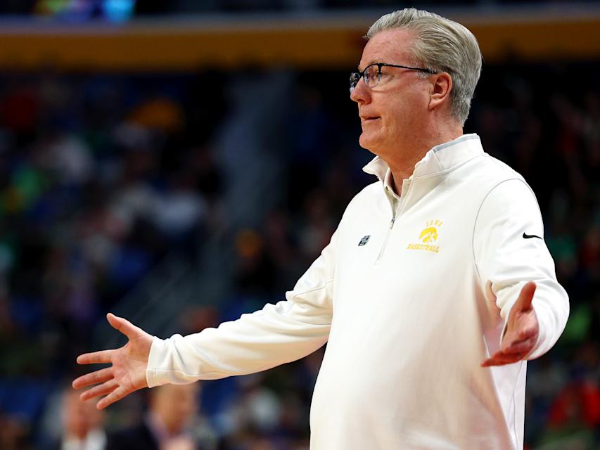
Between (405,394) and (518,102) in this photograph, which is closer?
(405,394)

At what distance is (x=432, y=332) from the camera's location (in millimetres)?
5233

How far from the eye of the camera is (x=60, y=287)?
20704mm

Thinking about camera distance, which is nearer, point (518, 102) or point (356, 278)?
point (356, 278)

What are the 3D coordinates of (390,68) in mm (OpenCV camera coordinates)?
(248, -431, 5767)

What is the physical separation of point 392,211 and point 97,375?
3.28 ft

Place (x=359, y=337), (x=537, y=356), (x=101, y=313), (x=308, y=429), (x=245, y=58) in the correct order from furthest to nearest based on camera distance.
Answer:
1. (x=245, y=58)
2. (x=101, y=313)
3. (x=308, y=429)
4. (x=359, y=337)
5. (x=537, y=356)

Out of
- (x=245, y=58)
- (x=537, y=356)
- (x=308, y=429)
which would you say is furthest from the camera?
(x=245, y=58)

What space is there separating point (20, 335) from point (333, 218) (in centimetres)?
336

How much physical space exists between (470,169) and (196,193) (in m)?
17.0

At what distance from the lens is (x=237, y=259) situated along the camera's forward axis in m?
21.3

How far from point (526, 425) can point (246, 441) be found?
2258 mm

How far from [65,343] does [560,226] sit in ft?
15.6

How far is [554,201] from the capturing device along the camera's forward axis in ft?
61.5

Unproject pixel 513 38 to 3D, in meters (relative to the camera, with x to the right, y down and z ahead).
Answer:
(2.30, -2.01, 22.59)

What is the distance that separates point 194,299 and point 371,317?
15824 millimetres

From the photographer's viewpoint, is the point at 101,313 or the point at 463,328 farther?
the point at 101,313

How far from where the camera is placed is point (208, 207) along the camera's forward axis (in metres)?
22.1

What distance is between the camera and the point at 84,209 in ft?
74.6

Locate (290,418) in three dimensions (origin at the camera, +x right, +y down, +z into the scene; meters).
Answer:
(-0.07, 1.57, 16.95)

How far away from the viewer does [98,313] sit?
20410 millimetres

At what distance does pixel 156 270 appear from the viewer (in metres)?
21.3

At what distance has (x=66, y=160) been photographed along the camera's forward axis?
23765mm
